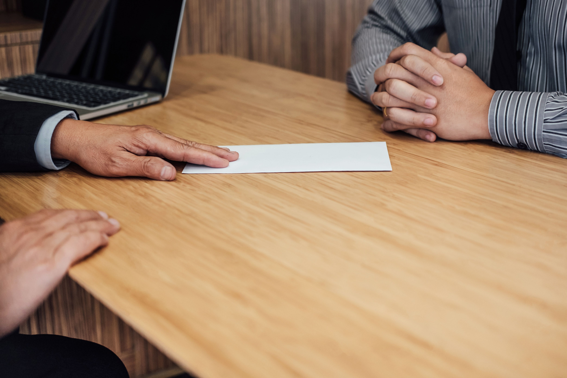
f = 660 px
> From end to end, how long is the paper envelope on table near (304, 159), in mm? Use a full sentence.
Based on the photo, the length of the paper envelope on table near (304, 159) is estimated at 215mm.
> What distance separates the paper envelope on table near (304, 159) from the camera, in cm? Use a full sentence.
The paper envelope on table near (304, 159) is at a depth of 70.0cm.
